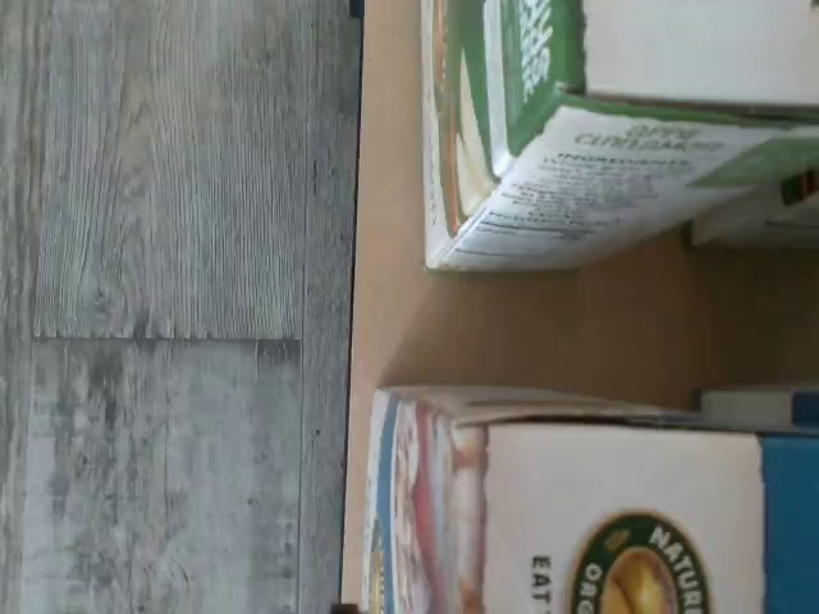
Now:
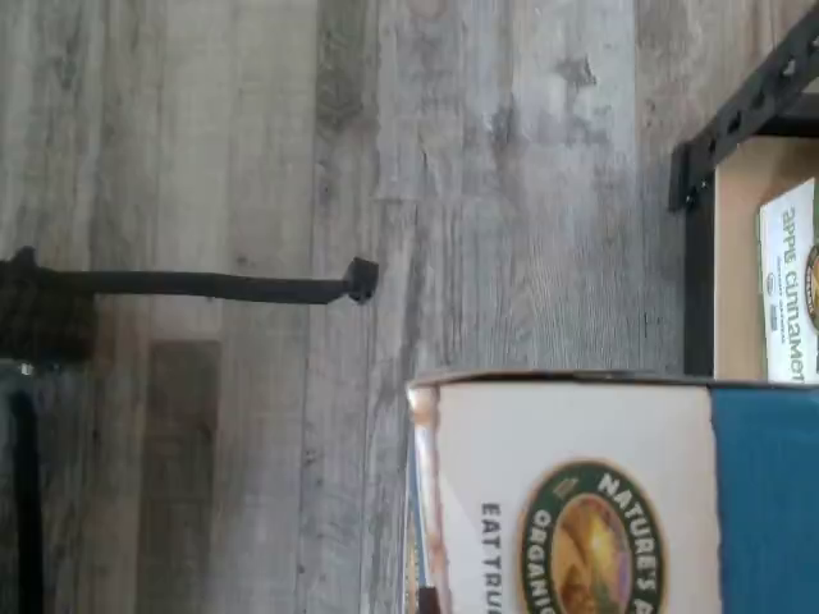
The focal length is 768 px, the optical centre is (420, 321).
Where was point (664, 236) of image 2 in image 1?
[346, 50]
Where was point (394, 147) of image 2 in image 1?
out of view
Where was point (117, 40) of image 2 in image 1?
out of view
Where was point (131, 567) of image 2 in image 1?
out of view
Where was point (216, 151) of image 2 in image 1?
out of view
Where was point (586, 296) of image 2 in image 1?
[232, 133]
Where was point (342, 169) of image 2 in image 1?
out of view
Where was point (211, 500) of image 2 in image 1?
out of view
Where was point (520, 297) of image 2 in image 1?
[133, 133]
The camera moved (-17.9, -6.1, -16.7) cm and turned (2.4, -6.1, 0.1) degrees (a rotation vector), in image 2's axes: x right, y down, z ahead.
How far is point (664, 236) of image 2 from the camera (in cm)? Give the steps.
Same point in image 1: (346, 50)
Lens distortion: small
With the camera's turn undone = (346, 50) rotated by (-2.4, 6.1, -0.1) degrees = (428, 87)
Shift in x = 428 − 664 = -236 px
Pixels from centre = 428 − 420 = 8 px
Depth = (focal length × move right − pixels from centre × move ahead) ÷ shift = (768 × (-17.9) − 8 × (-16.7)) ÷ (-236) = (-13747.2 − (-133.6)) ÷ (-236) = -13613.6 ÷ (-236) = 57.7 cm
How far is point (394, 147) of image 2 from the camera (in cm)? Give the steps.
Same point in image 1: out of view, so can't triangulate
Depth ≈ 59.9 cm
